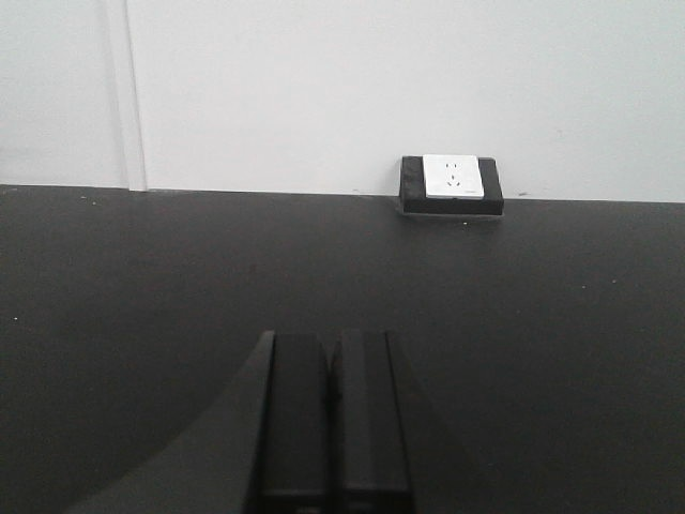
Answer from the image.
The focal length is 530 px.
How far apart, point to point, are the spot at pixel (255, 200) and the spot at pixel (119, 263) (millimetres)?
about 263 mm

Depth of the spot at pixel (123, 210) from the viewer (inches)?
about 29.9 in

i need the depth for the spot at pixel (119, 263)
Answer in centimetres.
about 59.3 cm

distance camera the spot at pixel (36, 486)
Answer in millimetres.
about 305 mm

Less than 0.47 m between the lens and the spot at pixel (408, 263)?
no

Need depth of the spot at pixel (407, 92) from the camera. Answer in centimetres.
about 79.2 cm

